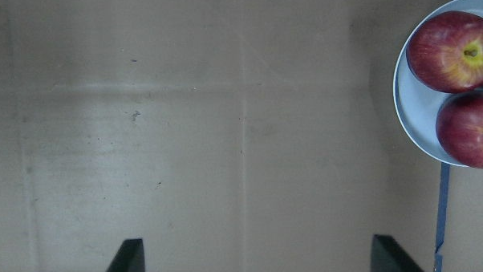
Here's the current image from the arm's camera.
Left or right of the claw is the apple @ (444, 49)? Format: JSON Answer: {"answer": "right"}
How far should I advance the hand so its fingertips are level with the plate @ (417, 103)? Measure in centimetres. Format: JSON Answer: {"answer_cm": 25.0}
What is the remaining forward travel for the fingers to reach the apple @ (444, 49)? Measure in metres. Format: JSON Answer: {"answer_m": 0.187}
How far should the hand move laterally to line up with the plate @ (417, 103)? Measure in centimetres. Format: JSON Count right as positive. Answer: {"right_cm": 19.4}
